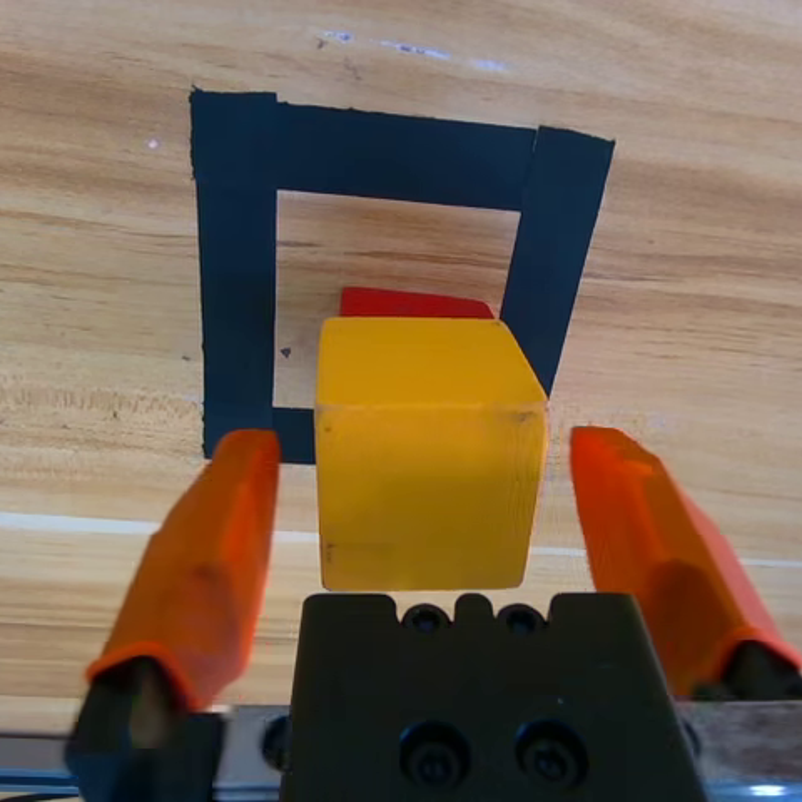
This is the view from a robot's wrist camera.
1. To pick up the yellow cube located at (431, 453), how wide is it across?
4 cm.
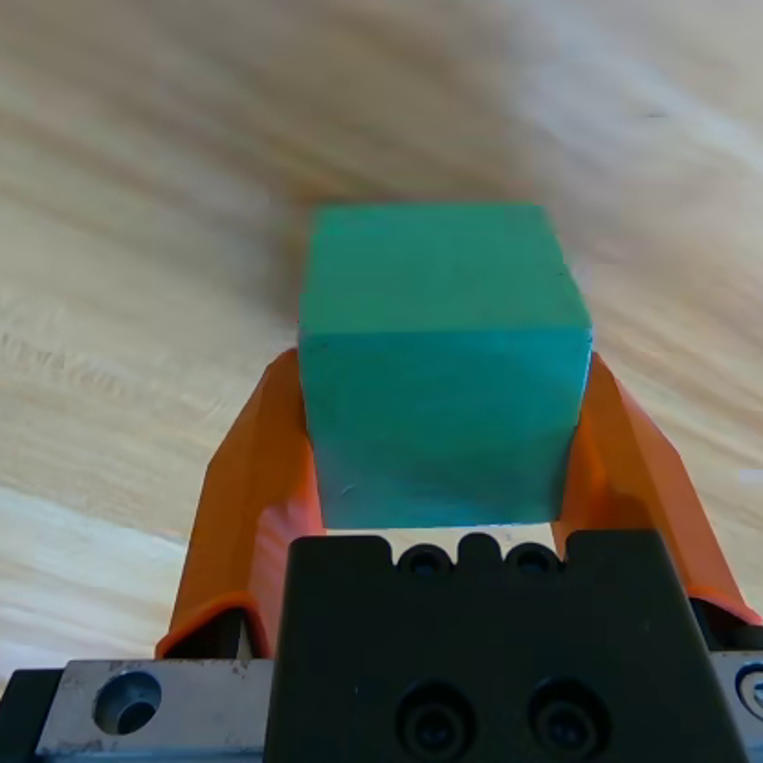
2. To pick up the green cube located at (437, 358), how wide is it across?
4 cm.
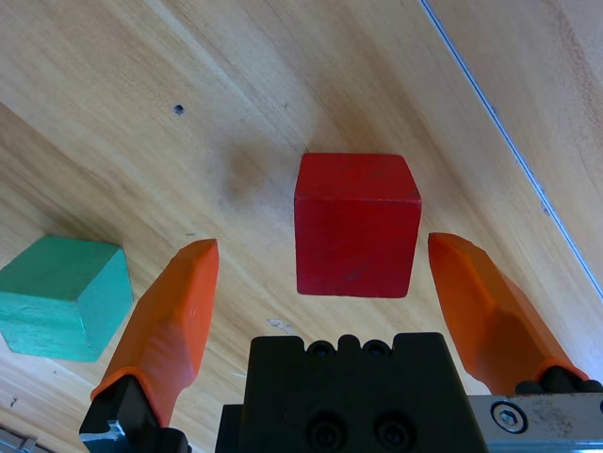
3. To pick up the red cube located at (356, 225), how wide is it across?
4 cm.
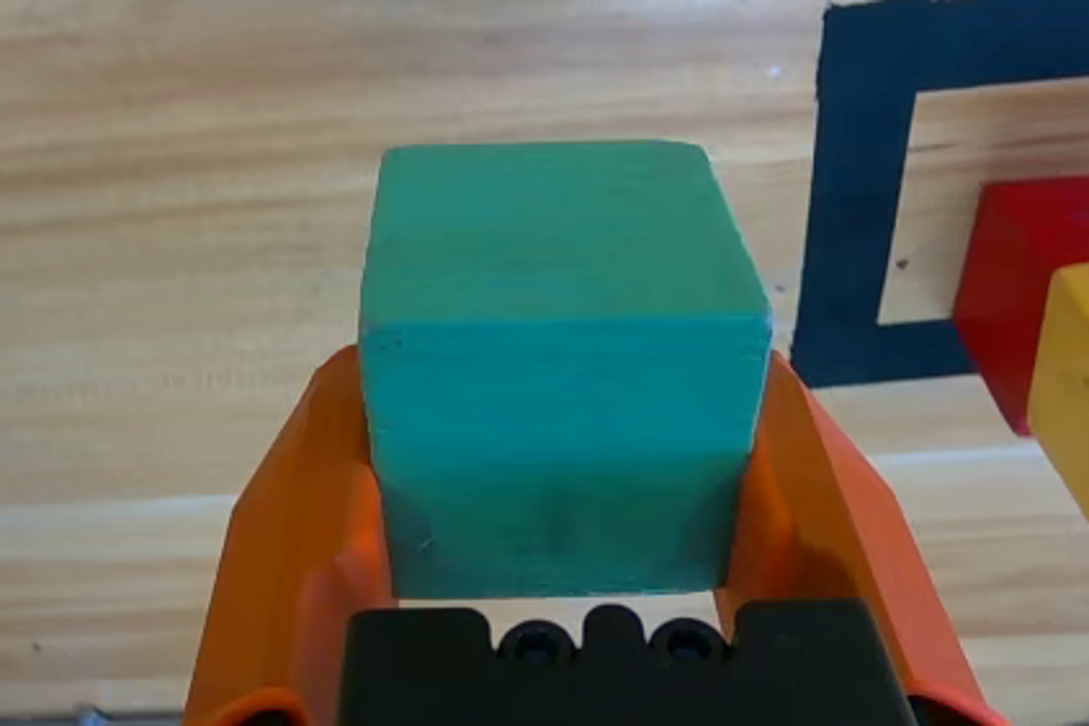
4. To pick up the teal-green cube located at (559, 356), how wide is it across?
4 cm.
